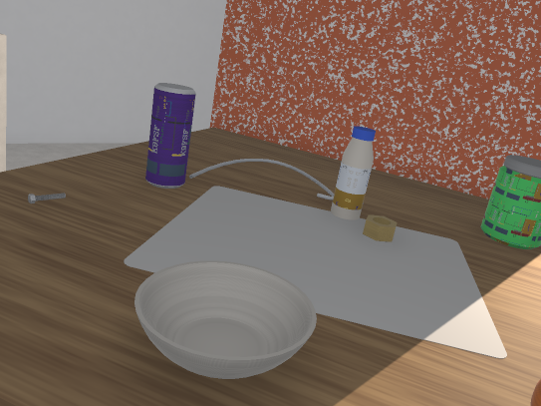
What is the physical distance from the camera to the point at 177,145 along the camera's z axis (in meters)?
0.649

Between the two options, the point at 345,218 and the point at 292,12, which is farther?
the point at 292,12

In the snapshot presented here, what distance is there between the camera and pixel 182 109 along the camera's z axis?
63.5cm

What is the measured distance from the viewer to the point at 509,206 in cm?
67.0

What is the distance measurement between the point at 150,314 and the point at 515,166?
542 millimetres

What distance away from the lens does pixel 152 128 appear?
0.647m

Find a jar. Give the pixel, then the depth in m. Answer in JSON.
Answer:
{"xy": [522, 202], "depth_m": 0.658}

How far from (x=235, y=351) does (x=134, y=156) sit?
1.662 feet

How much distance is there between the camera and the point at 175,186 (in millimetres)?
671

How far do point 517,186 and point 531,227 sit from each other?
0.062m

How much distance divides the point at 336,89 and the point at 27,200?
0.632 m

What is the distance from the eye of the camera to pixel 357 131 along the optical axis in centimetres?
64.4

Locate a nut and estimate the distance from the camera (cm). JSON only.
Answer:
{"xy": [380, 229], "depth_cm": 61.0}

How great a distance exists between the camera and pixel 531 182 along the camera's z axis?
648 mm

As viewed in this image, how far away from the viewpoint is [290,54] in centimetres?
100.6

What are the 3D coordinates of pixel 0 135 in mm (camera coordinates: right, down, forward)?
(-1124, -283, 2101)

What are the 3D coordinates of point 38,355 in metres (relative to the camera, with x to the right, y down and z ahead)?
(-0.149, 0.098, 0.326)

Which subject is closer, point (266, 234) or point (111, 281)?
point (111, 281)

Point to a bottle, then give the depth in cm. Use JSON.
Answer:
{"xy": [354, 175], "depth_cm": 65.3}
